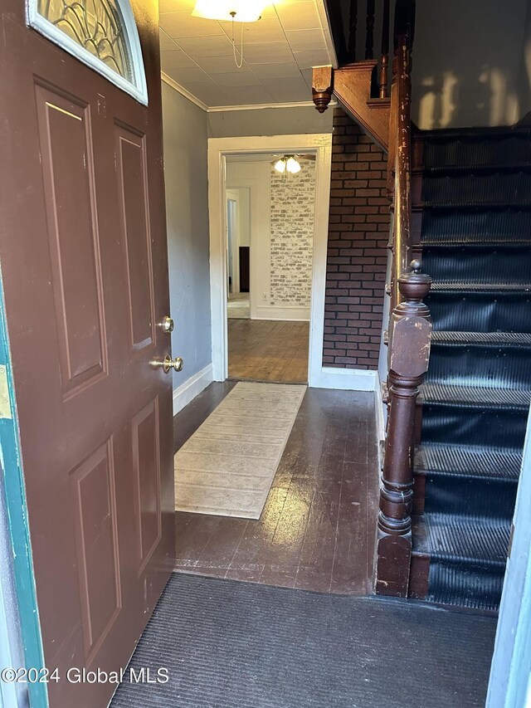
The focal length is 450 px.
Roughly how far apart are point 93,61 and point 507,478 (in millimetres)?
1923

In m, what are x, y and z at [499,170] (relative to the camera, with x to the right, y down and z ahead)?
(1.33, -1.04, 2.56)

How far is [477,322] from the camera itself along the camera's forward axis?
2.26 meters

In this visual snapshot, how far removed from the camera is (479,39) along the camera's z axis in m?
3.57

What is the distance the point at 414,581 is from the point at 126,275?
5.04 ft

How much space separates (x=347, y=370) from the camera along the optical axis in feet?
13.9

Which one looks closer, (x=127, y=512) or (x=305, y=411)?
(x=127, y=512)

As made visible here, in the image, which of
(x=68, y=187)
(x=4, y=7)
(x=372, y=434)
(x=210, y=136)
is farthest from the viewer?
(x=210, y=136)

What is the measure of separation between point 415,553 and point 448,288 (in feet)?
4.07

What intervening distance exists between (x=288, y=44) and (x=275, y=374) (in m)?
2.96

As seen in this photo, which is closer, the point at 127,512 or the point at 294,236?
the point at 127,512

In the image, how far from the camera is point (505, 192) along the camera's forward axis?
2.61 m

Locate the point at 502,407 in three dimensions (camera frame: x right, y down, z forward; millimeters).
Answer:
(991, 226, 1886)

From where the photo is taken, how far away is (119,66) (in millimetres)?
1284

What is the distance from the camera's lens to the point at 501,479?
1765mm

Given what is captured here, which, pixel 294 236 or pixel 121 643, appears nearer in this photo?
pixel 121 643

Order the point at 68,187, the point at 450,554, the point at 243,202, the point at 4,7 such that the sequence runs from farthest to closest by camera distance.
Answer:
the point at 243,202
the point at 450,554
the point at 68,187
the point at 4,7

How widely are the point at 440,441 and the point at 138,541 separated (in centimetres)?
134

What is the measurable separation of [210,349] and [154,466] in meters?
2.83

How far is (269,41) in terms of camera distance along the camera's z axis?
8.24 ft

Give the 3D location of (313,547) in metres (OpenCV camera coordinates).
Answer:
(0.22, 0.88, 2.06)

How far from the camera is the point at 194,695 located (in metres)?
1.38

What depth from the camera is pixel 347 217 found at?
13.0 ft
